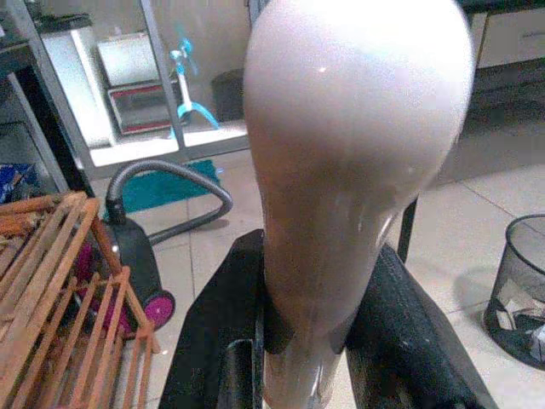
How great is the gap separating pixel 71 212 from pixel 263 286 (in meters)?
0.618

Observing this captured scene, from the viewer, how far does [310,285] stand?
0.057m

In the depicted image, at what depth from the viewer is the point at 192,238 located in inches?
45.39

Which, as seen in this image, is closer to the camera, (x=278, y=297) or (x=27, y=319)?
(x=278, y=297)

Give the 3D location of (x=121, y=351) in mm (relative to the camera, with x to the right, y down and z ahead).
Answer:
(-353, 336, 802)

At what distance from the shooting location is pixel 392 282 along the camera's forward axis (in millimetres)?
66

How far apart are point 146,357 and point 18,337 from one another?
0.448 m

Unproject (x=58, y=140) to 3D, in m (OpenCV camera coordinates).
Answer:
(-0.756, -0.231, 1.212)

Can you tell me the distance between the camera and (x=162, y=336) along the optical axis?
0.850 meters

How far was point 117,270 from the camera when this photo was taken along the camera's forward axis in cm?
69.4

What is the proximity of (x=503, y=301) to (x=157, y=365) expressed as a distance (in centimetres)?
77.0

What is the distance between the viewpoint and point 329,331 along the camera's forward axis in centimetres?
6.6

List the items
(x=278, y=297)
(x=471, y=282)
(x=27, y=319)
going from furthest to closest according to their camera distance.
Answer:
(x=471, y=282)
(x=27, y=319)
(x=278, y=297)

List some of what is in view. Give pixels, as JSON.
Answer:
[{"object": "broom handle", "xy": [349, 170]}]

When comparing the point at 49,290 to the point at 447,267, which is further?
the point at 447,267

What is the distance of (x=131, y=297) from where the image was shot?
2.375 ft

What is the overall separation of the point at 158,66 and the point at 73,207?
101.5 centimetres

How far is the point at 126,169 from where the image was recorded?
2.746 ft
